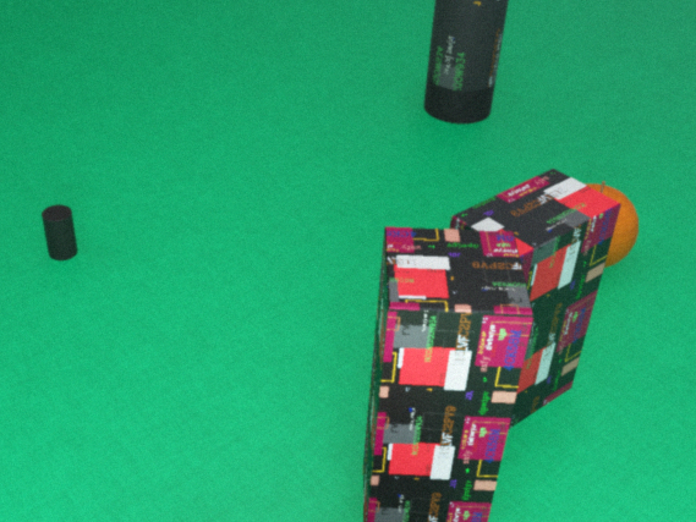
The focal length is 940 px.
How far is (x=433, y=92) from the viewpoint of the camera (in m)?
1.05

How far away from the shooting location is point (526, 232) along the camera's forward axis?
1.919 feet

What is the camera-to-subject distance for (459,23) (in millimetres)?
987

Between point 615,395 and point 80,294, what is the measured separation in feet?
1.43

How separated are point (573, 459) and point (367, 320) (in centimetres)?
19.9

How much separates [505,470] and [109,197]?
467mm

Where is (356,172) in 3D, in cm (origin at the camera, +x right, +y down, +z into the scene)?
(0.8, -8.9, 95.6)

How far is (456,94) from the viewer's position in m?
1.03

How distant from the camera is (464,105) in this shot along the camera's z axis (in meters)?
1.04

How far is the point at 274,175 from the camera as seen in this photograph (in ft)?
3.10

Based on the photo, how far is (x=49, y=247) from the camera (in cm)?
80.6

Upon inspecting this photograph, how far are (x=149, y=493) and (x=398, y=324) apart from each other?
0.24 m

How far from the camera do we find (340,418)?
26.62 inches

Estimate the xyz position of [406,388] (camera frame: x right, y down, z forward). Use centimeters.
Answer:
(3.1, 6.7, 49.8)
